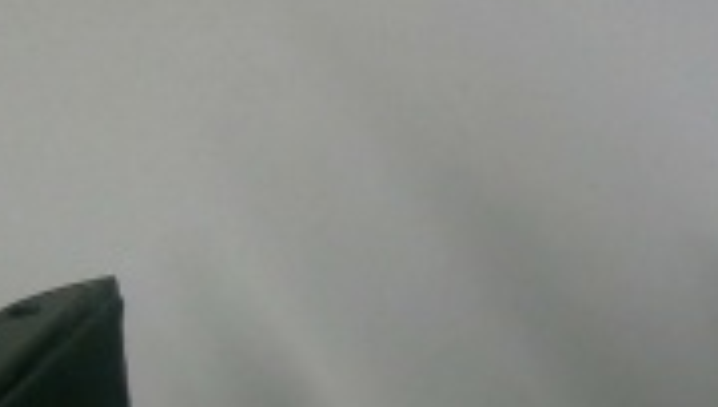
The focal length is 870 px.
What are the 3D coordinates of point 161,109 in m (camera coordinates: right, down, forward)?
(-0.038, -0.018, 0.171)

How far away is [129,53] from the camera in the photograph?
179mm

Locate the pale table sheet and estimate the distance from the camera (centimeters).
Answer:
(400,41), 17.7 centimeters

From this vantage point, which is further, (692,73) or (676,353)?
(692,73)

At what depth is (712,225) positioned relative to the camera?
15.3cm

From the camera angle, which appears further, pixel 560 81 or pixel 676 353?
pixel 560 81

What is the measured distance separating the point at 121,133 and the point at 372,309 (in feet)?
0.198

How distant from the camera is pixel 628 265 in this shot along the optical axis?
0.491 ft

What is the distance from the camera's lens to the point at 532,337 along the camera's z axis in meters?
0.144

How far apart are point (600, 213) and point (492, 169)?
0.021 metres

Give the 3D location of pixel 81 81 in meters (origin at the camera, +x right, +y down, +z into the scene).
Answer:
(-0.054, -0.023, 0.175)

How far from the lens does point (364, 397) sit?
0.459ft

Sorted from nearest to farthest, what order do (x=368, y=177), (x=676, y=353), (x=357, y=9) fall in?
1. (x=676, y=353)
2. (x=368, y=177)
3. (x=357, y=9)

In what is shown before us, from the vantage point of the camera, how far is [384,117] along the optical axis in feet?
0.550

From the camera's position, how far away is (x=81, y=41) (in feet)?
0.593

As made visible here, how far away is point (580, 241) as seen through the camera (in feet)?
0.500

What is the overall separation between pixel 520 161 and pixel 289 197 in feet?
0.142

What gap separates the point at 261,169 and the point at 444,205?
0.114 feet
